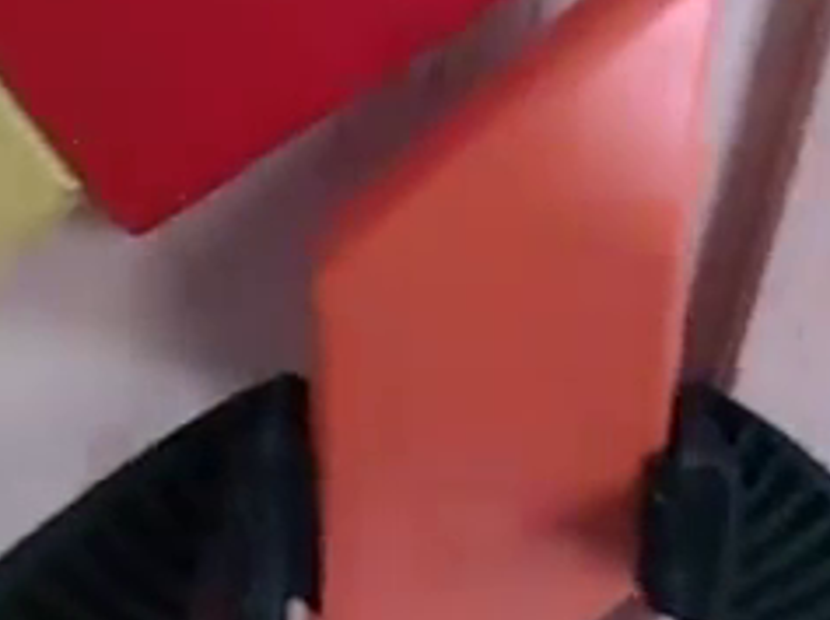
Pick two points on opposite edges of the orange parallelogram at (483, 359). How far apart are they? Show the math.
Actual size ~ 2.7 cm
Opposite edges: (315, 333), (675, 390)
Size in pixels = sqrt((675 - 315)**2 + (390 - 333)**2) = 364 px
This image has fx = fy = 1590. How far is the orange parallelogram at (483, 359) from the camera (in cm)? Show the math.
Distance = focal length * actual size / size in pixels = 1590 * 2.7 / 364 = 11.8 cm
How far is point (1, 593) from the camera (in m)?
0.102
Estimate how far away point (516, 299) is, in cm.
11.7
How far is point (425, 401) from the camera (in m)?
0.120
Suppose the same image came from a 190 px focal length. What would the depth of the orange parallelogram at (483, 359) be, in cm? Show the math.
Distance = focal length * actual size / size in pixels = 190 * 2.7 / 364 = 1.4 cm
